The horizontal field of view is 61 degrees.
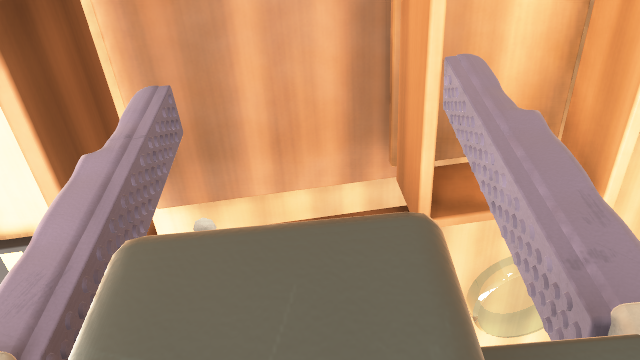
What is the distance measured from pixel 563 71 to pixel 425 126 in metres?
0.13

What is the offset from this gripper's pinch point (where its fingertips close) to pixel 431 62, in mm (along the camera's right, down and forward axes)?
(56, -30, 93)

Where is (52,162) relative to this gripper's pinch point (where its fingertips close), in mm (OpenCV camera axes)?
(-97, 19, 39)

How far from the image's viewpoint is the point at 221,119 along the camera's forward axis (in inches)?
14.16

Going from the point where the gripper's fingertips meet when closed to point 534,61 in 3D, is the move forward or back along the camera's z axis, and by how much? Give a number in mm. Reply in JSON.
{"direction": "forward", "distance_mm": 176}

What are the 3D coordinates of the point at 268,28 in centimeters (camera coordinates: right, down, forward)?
(-3.1, -9.1, 32.7)

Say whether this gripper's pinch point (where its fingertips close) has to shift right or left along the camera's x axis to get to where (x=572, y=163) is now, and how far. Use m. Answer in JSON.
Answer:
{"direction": "right", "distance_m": 0.053}

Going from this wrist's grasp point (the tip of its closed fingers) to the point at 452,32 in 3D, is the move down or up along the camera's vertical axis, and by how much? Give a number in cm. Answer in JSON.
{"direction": "up", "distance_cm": 6.2}

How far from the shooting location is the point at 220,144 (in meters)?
0.37

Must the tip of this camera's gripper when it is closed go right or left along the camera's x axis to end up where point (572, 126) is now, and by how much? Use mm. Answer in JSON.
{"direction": "right", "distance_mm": 163}

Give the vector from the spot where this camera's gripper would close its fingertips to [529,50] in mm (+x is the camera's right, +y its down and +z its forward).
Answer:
(133, -54, 171)

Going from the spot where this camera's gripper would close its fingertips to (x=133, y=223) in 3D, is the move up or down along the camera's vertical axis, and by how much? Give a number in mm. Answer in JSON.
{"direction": "down", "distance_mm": 36}

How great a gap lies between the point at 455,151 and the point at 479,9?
0.10 m

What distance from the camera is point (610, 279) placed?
8.3 cm

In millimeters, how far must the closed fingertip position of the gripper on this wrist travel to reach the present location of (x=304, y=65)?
184

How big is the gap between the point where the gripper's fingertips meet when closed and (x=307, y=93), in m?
0.19

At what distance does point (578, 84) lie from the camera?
0.33 m

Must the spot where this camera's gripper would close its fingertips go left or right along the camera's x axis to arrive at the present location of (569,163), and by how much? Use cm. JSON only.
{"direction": "right", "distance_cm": 5.3}

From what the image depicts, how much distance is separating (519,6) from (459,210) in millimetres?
124

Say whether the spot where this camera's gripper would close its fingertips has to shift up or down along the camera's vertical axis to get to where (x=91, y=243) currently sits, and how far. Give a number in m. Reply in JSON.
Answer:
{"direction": "down", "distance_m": 0.038}
